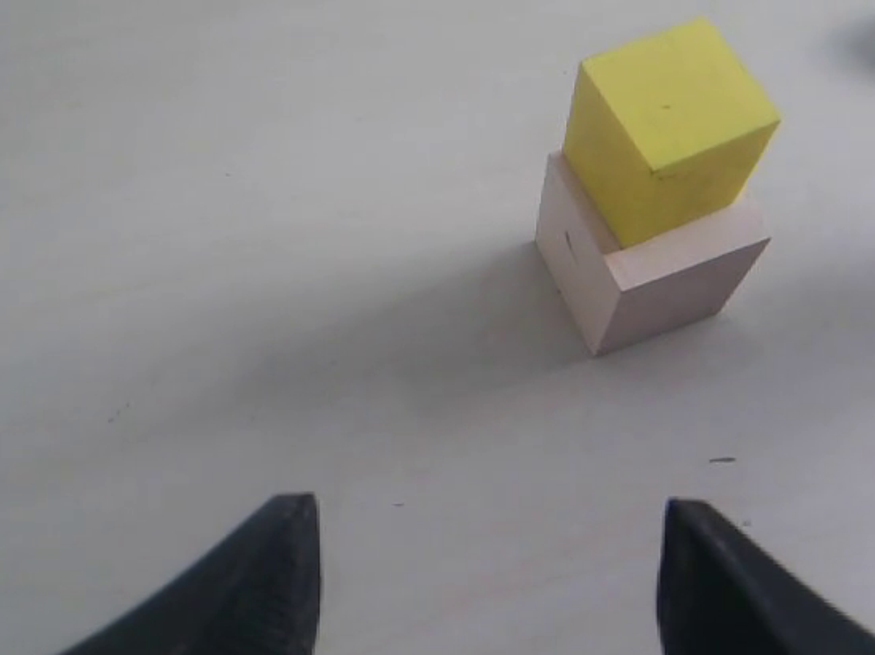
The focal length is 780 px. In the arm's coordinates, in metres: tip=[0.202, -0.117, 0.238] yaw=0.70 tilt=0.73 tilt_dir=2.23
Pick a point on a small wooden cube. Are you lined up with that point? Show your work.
Small wooden cube: at (654, 286)
Where the gripper would land if it went straight down: (471, 618)
Error right in the image ≈ 0.080 m
Error up in the image ≈ 0.140 m
Image right, in the arm's axes = (cos(yaw), sin(yaw)) = (cos(0.70), sin(0.70)) = (0.765, 0.644)
Image up, in the arm's axes = (-sin(yaw), cos(yaw)) = (-0.644, 0.765)
Move = error right × image right + error up × image up = 0.080 × (0.765, 0.644) + 0.140 × (-0.644, 0.765) = (-0.029, 0.159) m
New position = tip + move = (0.202, -0.117) + (-0.029, 0.159) = (0.173, 0.042) m
Length of the move = √((-0.029)² + 0.159²) = 0.162 m
Lined up (within 0.02 m)? 0.162 ≥ 0.02, so no
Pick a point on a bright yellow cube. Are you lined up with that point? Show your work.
Bright yellow cube: at (672, 123)
Where the gripper would land if it went straight down: (471, 618)
Error right in the image ≈ 0.074 m
Error up in the image ≈ 0.180 m
Image right, in the arm's axes = (cos(yaw), sin(yaw)) = (cos(0.70), sin(0.70)) = (0.765, 0.644)
Image up, in the arm's axes = (-sin(yaw), cos(yaw)) = (-0.644, 0.765)
Move = error right × image right + error up × image up = 0.074 × (0.765, 0.644) + 0.180 × (-0.644, 0.765) = (-0.059, 0.185) m
New position = tip + move = (0.202, -0.117) + (-0.059, 0.185) = (0.143, 0.068) m
Length of the move = √((-0.059)² + 0.185²) = 0.194 m
Lined up (within 0.02 m)? 0.194 ≥ 0.02, so no
